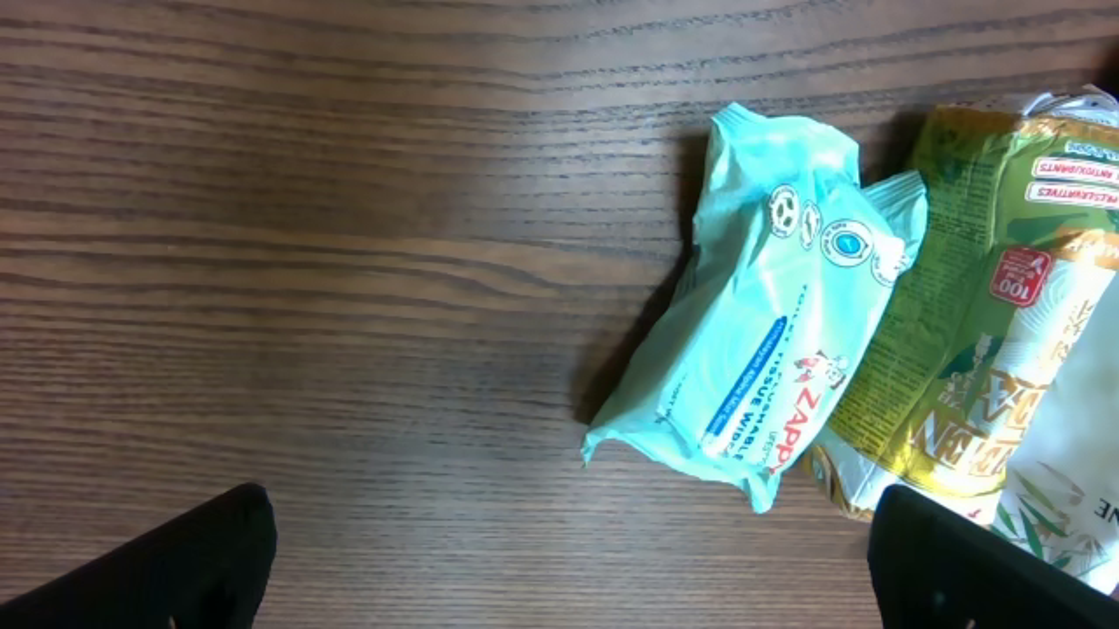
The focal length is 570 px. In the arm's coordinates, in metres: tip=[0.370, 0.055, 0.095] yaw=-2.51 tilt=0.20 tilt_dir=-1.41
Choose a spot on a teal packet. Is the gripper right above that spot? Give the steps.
Teal packet: pixel (806, 241)
Going straight down, the gripper lands at: (531, 331)
Error right in the image ≈ 0.076 m
Error up in the image ≈ 0.036 m
Image right, in the arm's axes = (cos(yaw), sin(yaw)) = (cos(-2.51), sin(-2.51)) = (-0.807, -0.590)
Image up, in the arm's axes = (-sin(yaw), cos(yaw)) = (0.590, -0.807)
Move = error right × image right + error up × image up = 0.076 × (-0.807, -0.590) + 0.036 × (0.590, -0.807) = (-0.040, -0.074) m
Target = tip + move = (0.370, 0.055) + (-0.040, -0.074) = (0.330, -0.019) m
Distance to move = √((-0.040)² + (-0.074)²) = 0.084 m
Lined up (within 0.02 m)? 0.084 ≥ 0.02, so no
